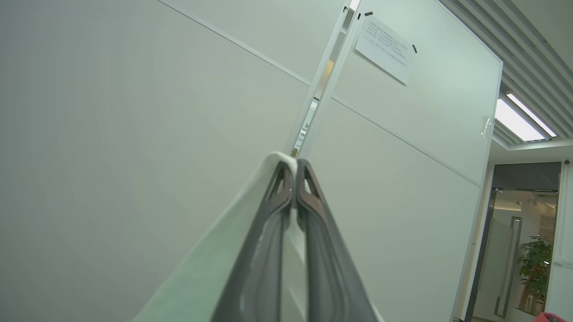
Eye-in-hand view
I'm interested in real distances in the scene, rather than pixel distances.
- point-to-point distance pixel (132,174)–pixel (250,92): 43.4 centimeters
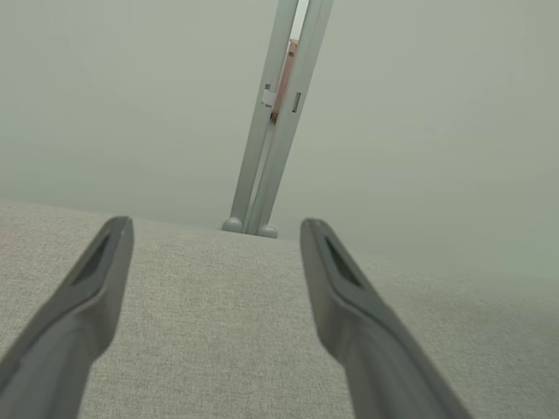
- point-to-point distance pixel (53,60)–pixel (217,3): 28.4 centimeters
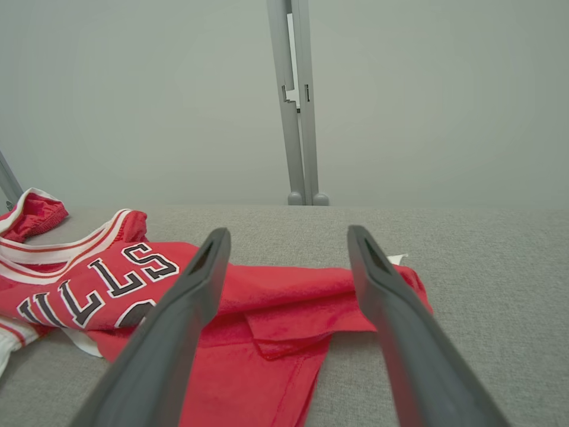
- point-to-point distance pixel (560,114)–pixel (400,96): 30.4 centimeters
